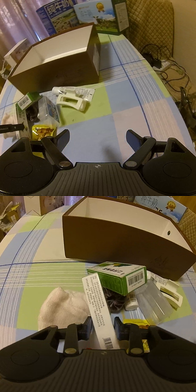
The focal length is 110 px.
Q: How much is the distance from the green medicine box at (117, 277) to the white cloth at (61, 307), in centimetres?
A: approximately 8.9 cm
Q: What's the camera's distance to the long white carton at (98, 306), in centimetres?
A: approximately 13.3 cm
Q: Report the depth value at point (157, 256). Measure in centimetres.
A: approximately 22.8 cm
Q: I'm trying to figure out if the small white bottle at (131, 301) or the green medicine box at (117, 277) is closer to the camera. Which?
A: the green medicine box
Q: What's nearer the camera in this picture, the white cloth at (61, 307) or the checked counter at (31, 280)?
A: the white cloth
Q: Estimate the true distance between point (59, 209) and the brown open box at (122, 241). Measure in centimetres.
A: approximately 47.0 cm
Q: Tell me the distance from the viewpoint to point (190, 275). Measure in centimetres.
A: approximately 32.8 cm
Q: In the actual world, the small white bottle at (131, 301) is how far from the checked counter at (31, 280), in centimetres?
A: approximately 22.6 cm
